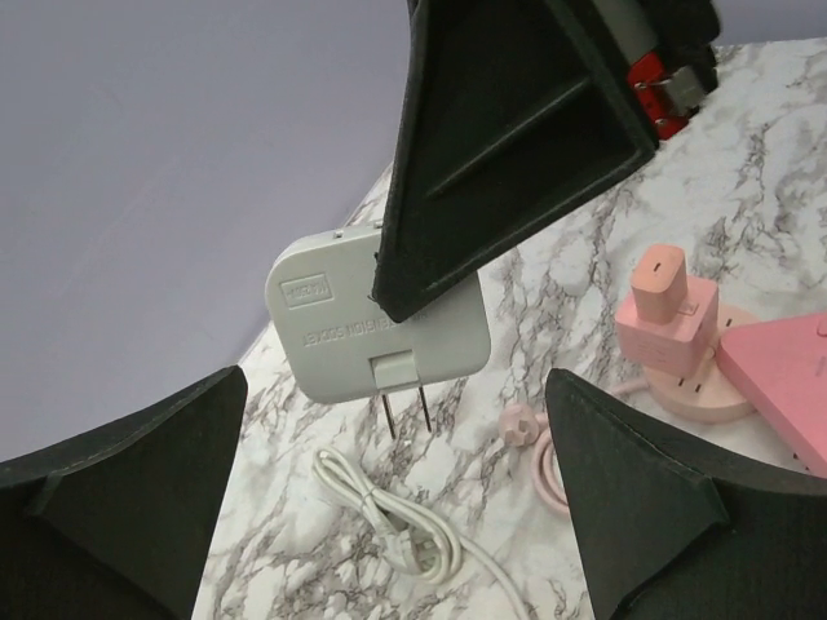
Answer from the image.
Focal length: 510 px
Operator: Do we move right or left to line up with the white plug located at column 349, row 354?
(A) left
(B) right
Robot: A
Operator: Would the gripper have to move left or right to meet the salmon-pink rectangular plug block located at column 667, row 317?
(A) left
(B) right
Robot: B
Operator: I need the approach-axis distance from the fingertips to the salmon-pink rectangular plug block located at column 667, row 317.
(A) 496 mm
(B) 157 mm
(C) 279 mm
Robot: B
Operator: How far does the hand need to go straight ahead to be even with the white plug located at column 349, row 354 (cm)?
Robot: 1.2 cm
